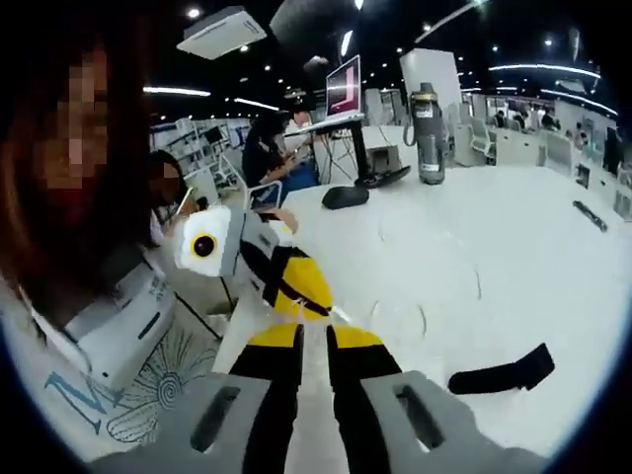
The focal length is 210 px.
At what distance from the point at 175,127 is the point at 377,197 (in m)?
5.41

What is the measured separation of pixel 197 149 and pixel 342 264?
17.843 ft

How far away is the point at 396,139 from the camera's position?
1.88 meters

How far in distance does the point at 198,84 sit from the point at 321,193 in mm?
4814

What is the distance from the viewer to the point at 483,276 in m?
0.18

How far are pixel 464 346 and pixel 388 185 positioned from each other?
420mm

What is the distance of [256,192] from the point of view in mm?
1674

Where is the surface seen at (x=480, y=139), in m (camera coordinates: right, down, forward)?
(2.443, -1.401, 2.098)

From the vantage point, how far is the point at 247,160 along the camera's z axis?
1495 millimetres

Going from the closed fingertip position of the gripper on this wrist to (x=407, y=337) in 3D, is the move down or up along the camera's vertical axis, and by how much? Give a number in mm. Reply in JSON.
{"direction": "down", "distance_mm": 35}

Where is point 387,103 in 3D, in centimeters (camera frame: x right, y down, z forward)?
(189.1, -340.3, 437.6)

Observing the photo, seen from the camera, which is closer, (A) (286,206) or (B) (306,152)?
(A) (286,206)

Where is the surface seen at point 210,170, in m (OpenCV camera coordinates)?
(-2.141, -1.336, 3.801)

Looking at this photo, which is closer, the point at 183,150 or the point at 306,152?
the point at 306,152

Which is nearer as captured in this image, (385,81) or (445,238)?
(445,238)

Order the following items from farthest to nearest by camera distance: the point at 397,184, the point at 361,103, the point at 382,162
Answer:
the point at 382,162, the point at 361,103, the point at 397,184

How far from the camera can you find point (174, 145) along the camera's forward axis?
3787mm

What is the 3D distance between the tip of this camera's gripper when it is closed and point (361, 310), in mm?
80

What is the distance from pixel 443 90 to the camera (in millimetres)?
2774

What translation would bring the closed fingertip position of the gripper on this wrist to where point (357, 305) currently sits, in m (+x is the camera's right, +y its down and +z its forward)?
(0.033, 0.017, 0.075)

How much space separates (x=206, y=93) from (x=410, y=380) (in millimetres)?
5544

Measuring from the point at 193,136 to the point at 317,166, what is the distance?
4.26 m

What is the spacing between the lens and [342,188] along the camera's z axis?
429 millimetres

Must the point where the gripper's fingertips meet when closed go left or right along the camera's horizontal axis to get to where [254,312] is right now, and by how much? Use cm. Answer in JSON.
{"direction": "left", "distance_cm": 8.1}

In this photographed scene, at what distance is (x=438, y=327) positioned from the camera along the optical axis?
0.15 meters

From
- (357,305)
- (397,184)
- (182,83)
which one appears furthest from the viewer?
(182,83)

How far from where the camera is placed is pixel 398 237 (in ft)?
0.94
